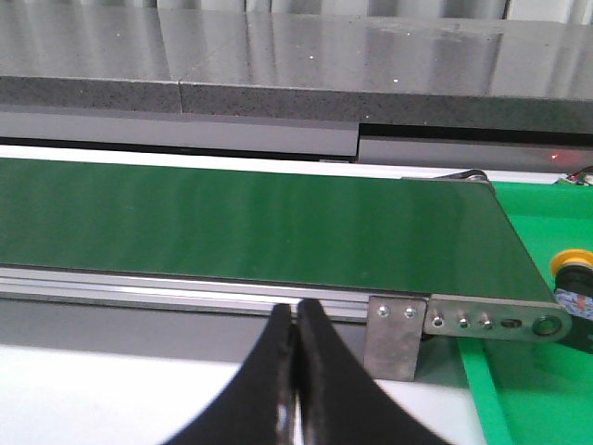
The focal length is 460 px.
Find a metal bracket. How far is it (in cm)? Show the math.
Location: (397, 337)
Endpoints: (366, 335), (420, 341)
Size in pixels = sqrt((420 - 366)^2 + (341 - 335)^2) = 54 px
Real size ≈ 3.3 cm
Distance = focal length * real size / size in pixels = 460 * 3.3 / 54 = 28.1 cm
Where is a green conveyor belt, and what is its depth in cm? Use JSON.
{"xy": [241, 222], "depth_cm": 33.8}
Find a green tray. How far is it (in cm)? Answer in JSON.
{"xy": [532, 389], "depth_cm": 29.8}
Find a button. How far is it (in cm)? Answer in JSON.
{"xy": [574, 276], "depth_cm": 35.2}
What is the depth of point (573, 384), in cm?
30.3
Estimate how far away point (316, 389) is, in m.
0.076
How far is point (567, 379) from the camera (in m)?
0.305
